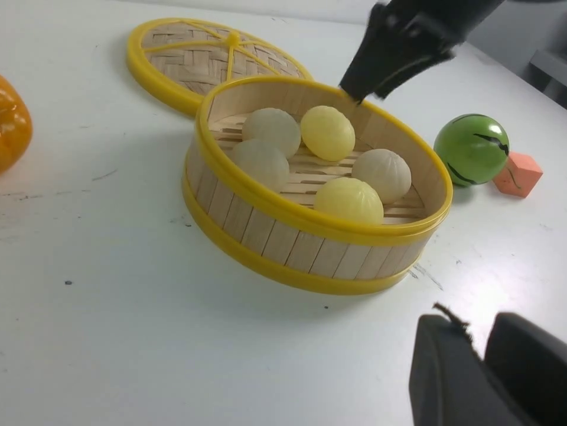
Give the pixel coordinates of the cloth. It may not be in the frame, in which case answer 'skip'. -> skip
camera to the point at <166, 52> longer than camera to the point at <552, 120>? Write 1 for yes and 0 for no. -> 0
